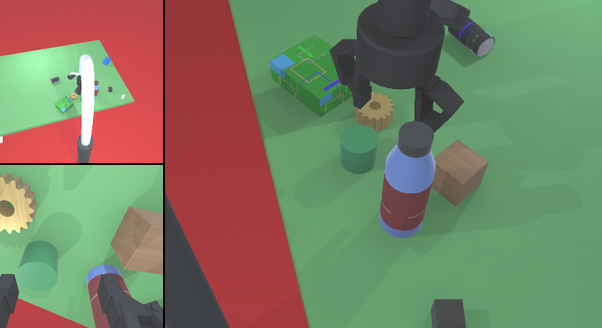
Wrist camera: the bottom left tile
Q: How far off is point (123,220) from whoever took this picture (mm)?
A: 150 millimeters.
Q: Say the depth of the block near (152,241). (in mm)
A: 118 millimeters.
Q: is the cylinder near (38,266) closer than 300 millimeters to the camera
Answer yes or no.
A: Yes.
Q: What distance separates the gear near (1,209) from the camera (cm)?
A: 11.5 centimeters.
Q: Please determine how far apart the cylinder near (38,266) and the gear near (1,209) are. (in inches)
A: 2.4 inches.
